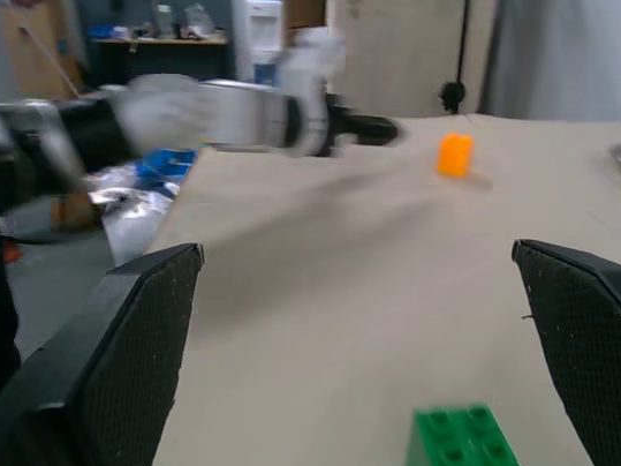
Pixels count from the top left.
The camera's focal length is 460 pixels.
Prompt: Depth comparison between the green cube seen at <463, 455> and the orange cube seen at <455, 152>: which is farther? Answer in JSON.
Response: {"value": "orange cube"}

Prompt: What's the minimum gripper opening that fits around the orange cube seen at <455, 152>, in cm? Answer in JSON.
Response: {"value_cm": 3.8}

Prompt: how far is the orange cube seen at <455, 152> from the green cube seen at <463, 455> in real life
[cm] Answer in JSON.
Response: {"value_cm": 40.4}

